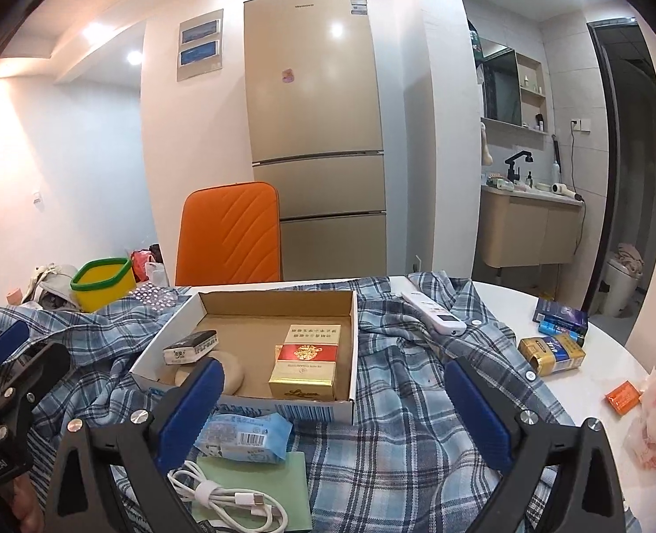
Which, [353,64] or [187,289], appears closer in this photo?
[187,289]

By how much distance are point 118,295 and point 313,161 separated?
32.80 inches

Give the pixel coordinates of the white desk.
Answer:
(599, 381)

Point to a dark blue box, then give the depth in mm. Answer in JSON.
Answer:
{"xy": [561, 317], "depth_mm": 280}

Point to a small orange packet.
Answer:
(623,396)

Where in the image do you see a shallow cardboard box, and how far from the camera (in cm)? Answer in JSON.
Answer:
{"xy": [355, 337], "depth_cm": 26.5}

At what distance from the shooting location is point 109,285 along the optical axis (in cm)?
36.1

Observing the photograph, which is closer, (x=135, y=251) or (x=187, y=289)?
(x=187, y=289)

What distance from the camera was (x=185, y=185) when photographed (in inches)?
59.17

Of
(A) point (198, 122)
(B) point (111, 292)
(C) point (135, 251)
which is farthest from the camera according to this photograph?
(C) point (135, 251)

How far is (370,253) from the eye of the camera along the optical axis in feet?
3.748

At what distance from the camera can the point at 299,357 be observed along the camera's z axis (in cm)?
23.8

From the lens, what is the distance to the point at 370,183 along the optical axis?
1.031m

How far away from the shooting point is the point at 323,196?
3.444ft

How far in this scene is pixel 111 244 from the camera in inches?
91.48

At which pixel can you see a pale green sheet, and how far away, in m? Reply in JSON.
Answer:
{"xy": [282, 491], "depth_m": 0.145}

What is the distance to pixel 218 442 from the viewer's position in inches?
6.55

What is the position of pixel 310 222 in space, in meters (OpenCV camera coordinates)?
(-0.073, -0.181, 1.090)

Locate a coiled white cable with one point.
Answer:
(208,492)

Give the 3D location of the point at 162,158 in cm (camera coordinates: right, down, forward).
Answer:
(-107.8, -71.9, 142.0)

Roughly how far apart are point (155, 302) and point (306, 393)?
35.7cm

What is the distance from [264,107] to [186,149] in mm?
818

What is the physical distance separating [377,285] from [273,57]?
98.9 cm
